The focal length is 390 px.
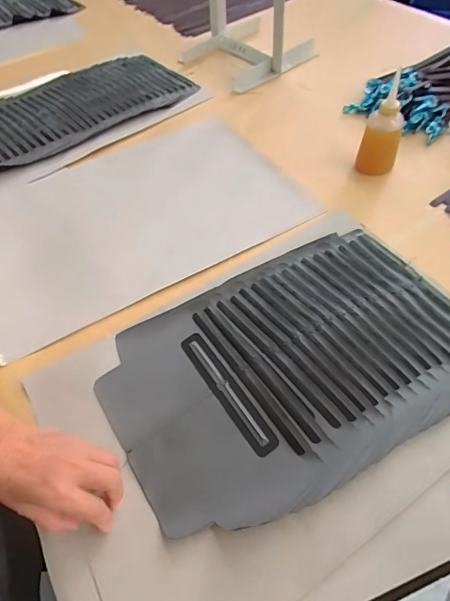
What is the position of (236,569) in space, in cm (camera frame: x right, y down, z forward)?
(1.1, 25.7, 37.0)

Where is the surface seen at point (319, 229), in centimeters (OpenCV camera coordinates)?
(14.7, -11.0, 60.4)

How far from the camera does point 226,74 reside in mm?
899

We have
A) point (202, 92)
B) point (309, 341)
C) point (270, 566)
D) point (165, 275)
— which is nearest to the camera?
point (270, 566)

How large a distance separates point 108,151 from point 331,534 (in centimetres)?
74.6

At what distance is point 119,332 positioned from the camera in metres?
0.53

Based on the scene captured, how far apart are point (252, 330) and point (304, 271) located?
0.13 meters

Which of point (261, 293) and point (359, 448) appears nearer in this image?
point (359, 448)

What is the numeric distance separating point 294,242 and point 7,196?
53.1cm

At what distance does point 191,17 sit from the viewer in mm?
1128

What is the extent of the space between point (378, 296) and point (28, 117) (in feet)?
2.64

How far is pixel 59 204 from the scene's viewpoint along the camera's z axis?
72.6 centimetres

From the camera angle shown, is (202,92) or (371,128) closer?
(371,128)

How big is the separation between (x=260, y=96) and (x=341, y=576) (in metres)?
0.88

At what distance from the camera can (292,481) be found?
406mm

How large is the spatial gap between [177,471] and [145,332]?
0.19 m

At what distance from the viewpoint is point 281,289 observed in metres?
0.55

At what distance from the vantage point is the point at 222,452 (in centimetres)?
43.5

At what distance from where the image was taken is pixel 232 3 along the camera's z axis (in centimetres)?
117.2

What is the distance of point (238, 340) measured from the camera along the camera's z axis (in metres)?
0.50

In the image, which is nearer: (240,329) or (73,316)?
(240,329)

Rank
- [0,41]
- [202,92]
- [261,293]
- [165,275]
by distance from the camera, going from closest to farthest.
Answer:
[261,293] → [165,275] → [202,92] → [0,41]

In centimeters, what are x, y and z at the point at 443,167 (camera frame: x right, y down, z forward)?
(37.8, -23.0, 67.0)
